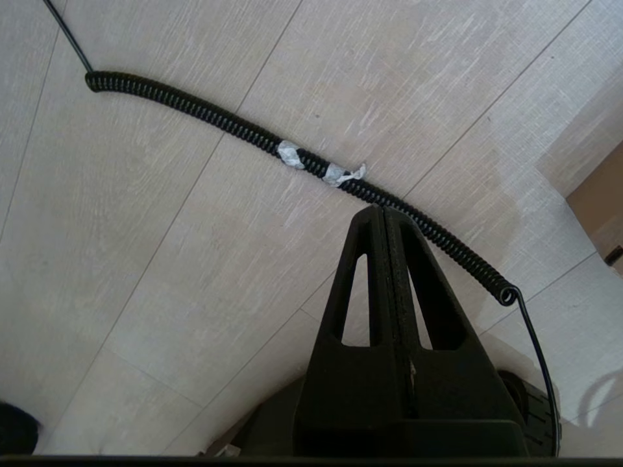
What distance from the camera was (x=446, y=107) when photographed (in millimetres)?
395

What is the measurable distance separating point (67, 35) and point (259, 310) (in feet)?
1.288

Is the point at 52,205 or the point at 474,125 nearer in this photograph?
the point at 474,125

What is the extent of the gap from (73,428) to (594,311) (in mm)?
986

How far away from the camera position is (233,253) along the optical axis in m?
0.563

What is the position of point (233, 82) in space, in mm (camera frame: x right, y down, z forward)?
(-80, -157, 443)

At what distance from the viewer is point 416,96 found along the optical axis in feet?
1.306

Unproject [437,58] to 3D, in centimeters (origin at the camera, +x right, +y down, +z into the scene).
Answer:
(11.5, -15.9, 37.5)

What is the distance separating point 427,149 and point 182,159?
0.285 metres

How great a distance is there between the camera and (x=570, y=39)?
0.337 m

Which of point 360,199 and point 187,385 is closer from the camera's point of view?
point 360,199

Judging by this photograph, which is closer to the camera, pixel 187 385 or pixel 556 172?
pixel 556 172

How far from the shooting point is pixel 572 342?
0.486 m

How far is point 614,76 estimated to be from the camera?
0.341m

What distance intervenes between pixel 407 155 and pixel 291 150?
122mm

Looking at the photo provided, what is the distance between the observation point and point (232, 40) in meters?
0.420

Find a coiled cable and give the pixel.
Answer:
(294, 155)

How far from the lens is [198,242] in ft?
1.870
